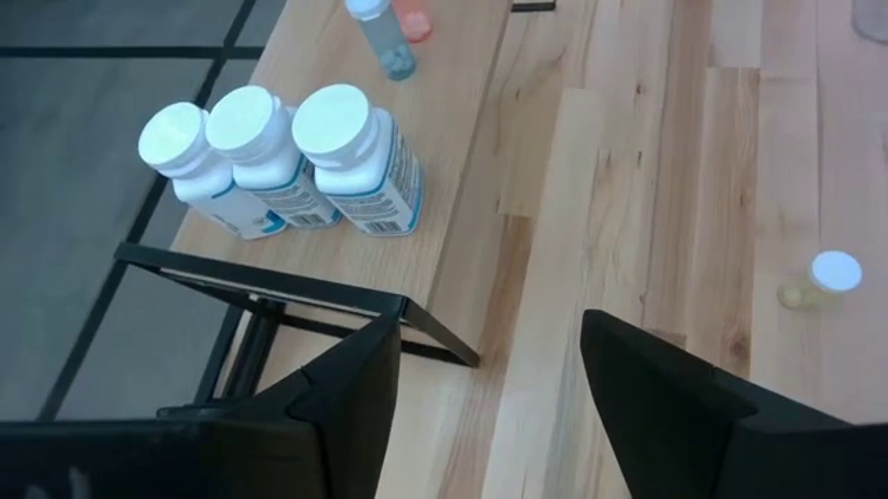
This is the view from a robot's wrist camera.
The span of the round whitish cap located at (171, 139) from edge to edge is 3.9 cm.
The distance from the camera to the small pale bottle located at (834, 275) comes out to 28.1 cm.
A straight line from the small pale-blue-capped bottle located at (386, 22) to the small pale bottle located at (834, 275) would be 32.3 cm long.
